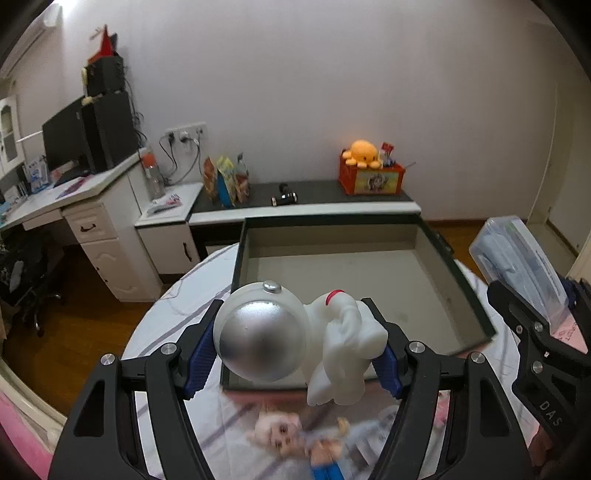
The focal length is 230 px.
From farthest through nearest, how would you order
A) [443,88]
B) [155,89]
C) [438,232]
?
[438,232] > [443,88] > [155,89]

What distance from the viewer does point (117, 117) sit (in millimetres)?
745

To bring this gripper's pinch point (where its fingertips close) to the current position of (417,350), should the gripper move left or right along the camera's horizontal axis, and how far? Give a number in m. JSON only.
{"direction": "right", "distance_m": 0.047}

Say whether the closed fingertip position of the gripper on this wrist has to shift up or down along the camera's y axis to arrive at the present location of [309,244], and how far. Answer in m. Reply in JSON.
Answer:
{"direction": "up", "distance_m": 0.033}

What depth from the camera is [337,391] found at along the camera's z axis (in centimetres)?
7.5

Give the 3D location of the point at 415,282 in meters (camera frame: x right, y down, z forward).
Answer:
(0.181, 0.057, 0.290)

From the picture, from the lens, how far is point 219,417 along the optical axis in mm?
163

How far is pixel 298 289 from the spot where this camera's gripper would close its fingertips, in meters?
0.162

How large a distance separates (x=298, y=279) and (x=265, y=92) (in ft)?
3.480

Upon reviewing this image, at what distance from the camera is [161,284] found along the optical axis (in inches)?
46.67

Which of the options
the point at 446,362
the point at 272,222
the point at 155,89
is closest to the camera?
the point at 446,362

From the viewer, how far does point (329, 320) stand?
0.087 meters

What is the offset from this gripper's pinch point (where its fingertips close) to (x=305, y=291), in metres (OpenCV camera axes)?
(0.020, 0.027, 0.157)

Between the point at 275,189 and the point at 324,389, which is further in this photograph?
the point at 275,189

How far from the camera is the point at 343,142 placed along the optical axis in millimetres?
1177

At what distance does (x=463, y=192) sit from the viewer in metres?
1.427

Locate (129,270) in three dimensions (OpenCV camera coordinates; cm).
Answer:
(-80.2, 13.9, 92.9)

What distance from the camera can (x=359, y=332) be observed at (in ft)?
0.244

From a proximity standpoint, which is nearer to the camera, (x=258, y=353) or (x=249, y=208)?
(x=258, y=353)

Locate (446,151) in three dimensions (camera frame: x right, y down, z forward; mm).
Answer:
(1089, -634, 1216)

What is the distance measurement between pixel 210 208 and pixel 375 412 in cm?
107.2

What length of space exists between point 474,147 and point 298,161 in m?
1.369

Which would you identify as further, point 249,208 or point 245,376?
point 249,208

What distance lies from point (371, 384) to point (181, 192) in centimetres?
124.7

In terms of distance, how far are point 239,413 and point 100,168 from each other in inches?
45.89

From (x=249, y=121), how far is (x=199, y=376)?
1.218 meters

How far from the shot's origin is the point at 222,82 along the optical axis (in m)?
0.906
